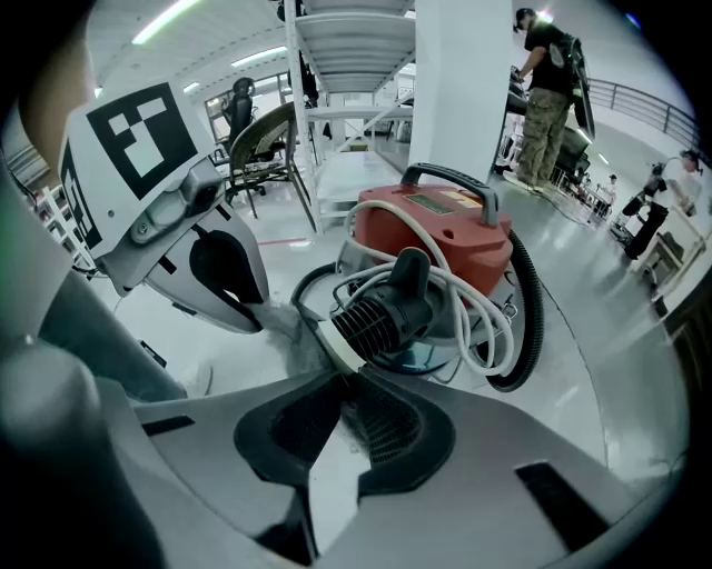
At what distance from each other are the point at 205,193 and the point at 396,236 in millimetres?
162

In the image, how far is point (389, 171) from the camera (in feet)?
4.02

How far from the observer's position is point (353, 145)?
2.67 m

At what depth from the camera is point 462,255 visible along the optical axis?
0.451 ft

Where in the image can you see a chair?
[268,146]

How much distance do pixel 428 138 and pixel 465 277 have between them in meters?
0.58

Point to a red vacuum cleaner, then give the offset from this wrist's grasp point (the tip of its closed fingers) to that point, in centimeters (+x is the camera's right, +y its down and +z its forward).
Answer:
(441, 228), offset (8.7, -10.5, 3.6)

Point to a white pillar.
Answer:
(463,88)

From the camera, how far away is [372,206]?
16.7 cm

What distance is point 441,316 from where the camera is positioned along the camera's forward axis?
16.3 cm

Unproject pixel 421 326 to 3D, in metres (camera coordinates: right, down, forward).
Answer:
(0.064, 0.040, 0.153)

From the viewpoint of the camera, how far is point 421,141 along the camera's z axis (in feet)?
1.59

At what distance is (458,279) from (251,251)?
0.19 metres

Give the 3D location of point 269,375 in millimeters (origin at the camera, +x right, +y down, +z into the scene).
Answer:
(-250, 270, 440)

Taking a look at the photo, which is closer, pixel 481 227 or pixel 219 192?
pixel 219 192

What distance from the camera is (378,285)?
16.9 cm

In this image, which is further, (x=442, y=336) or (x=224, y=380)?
(x=224, y=380)

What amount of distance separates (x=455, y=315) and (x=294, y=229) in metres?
1.09

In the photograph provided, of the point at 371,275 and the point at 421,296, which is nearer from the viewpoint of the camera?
the point at 421,296

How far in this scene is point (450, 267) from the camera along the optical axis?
0.14 metres

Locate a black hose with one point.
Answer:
(527, 322)
